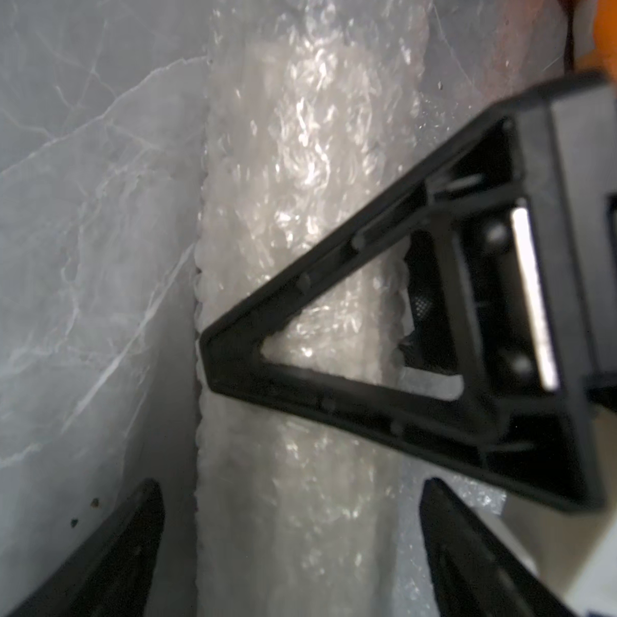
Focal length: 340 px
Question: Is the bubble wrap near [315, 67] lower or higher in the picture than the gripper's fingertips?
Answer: higher

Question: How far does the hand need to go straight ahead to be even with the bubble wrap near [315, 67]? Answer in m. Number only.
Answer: 0.044

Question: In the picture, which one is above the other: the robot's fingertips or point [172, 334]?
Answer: point [172, 334]

